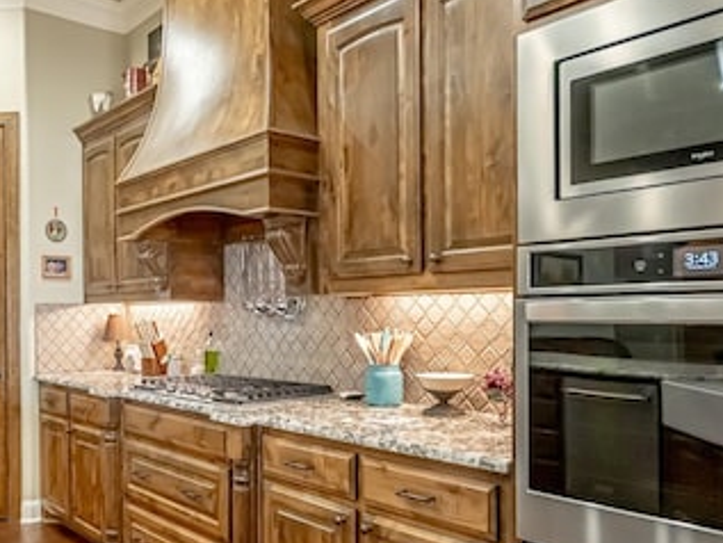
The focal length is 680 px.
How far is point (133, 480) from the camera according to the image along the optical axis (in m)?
3.21

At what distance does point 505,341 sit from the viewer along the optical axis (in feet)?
8.41

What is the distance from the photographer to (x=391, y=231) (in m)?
2.53

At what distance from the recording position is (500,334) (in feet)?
8.46

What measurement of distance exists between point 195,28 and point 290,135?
1004 mm

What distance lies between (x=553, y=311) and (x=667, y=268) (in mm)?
272

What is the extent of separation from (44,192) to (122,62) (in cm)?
115

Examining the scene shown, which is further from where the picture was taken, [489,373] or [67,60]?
[67,60]

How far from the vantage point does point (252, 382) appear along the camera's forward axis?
3430 mm

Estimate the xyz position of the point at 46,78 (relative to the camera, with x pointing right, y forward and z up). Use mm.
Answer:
(-2150, 4492, 1311)

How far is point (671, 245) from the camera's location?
1.52 m

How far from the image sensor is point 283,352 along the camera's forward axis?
3513mm

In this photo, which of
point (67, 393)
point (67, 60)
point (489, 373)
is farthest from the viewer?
point (67, 60)

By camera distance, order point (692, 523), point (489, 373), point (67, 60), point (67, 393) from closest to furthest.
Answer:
point (692, 523)
point (489, 373)
point (67, 393)
point (67, 60)

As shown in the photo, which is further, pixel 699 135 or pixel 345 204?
pixel 345 204

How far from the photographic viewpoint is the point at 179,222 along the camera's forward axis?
3628 millimetres

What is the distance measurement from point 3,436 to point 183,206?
2.28 meters

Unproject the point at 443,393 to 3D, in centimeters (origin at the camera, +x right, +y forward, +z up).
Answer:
(29, 256, -46)

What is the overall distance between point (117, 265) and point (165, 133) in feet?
3.89

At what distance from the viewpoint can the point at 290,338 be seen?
3473 mm

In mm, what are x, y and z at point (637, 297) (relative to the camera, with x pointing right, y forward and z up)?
(581, 1562, -62)

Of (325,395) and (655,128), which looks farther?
(325,395)

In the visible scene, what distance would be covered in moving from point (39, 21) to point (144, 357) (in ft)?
7.79
